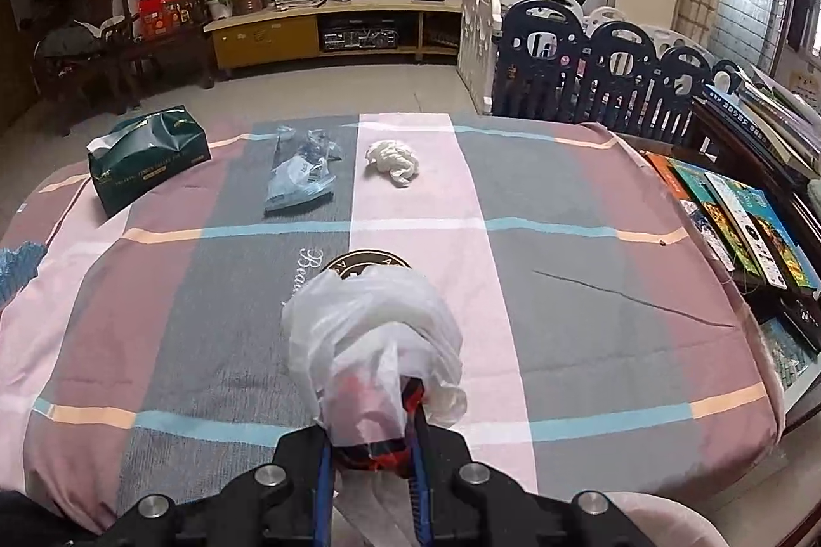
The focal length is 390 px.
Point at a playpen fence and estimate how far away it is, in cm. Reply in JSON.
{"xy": [601, 68], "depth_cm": 118.4}
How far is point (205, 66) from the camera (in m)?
1.862
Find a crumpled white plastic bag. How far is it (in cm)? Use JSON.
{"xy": [373, 322], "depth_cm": 10.8}
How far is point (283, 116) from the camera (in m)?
1.603
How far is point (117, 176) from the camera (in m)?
0.375
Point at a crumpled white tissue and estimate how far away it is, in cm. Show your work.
Pixel: (395, 160)
Opposite edges: (371, 144), (417, 176)
Size in the image = √((417 − 371)² + (176 − 144)²) = 56 px
True size ≈ 6.2 cm
Depth = focal length × true size / size in the image = 390 × 6.2 / 56 = 43.2 cm
